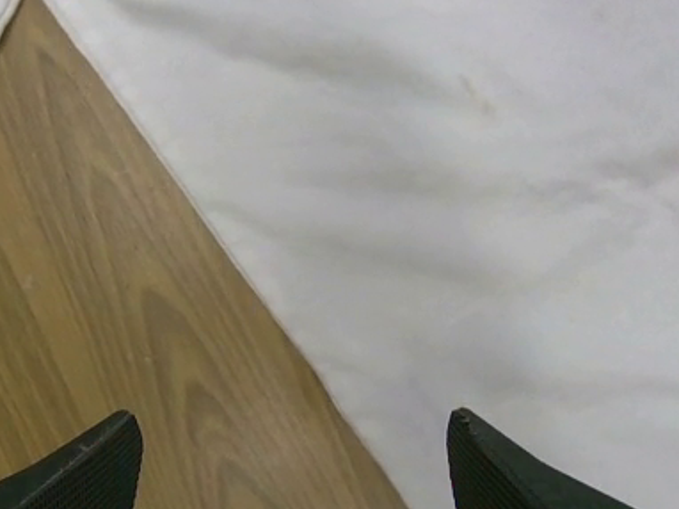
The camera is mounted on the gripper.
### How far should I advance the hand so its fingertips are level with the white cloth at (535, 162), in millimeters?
101 mm.

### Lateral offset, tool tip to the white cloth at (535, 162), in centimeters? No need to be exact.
Right: 8 cm.

